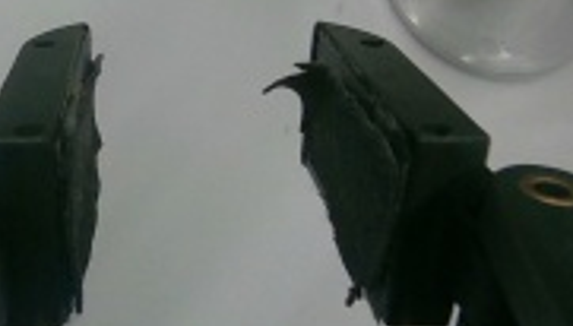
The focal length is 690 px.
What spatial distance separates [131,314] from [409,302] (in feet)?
0.42

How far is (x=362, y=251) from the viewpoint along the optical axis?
0.09 meters

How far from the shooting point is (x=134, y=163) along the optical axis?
0.21 m

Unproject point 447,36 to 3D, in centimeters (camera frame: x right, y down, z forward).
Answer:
(5.5, -4.5, 25.2)

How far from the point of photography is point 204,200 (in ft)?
0.71

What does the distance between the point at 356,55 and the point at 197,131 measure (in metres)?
0.13

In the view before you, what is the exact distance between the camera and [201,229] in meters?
0.21

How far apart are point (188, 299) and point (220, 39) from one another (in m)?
0.09

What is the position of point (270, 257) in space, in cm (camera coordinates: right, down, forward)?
(-0.6, 2.8, 21.5)

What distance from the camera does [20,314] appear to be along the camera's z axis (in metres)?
0.08

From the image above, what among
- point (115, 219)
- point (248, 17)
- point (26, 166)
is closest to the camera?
point (26, 166)

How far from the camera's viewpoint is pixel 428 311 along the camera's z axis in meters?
0.09

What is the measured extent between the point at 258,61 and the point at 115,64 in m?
0.05

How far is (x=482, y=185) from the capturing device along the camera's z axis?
84 mm

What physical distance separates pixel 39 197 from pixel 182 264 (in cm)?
13.3

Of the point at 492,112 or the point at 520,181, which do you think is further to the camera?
the point at 492,112

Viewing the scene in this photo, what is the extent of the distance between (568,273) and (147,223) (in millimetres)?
155

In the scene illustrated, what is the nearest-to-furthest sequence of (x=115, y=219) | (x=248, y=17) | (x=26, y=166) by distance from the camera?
(x=26, y=166)
(x=115, y=219)
(x=248, y=17)

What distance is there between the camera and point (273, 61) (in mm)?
241

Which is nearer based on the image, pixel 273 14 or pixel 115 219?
pixel 115 219

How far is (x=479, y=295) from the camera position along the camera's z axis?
83mm

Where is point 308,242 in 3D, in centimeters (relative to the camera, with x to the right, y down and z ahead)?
(0.6, 2.4, 22.0)

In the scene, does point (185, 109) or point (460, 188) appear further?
point (185, 109)
